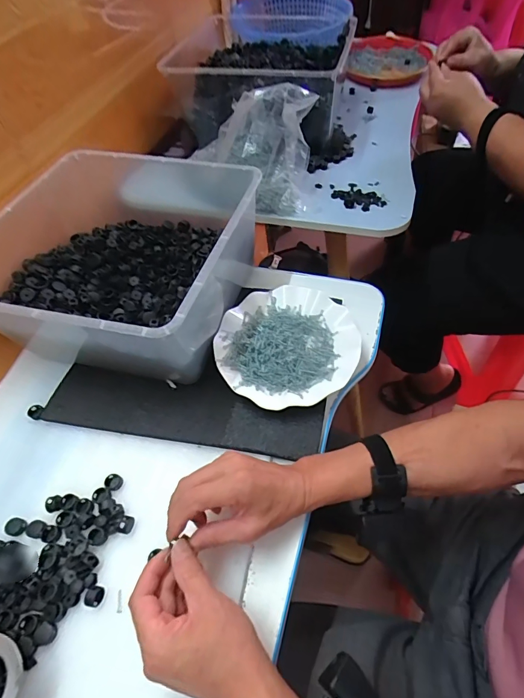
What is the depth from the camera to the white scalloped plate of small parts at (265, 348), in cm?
51.3
